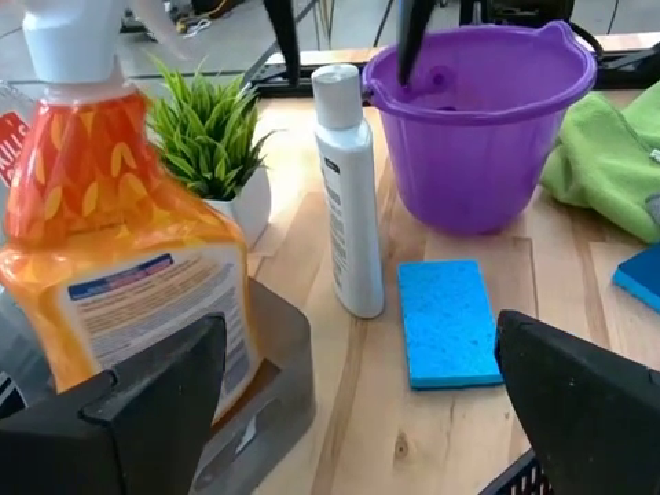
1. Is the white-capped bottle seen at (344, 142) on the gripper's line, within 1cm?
Nope.
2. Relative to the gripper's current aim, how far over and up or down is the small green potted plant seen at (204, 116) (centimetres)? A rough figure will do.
left: 10 / up: 4
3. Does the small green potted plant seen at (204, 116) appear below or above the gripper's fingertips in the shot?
Above.
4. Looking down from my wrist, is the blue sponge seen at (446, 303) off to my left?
Nope.
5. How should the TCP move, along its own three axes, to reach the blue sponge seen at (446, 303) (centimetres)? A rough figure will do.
right: 8 / down: 9 / forward: 20
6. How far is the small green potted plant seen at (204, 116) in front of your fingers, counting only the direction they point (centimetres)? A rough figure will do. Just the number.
26
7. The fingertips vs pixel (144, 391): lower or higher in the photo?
Higher.
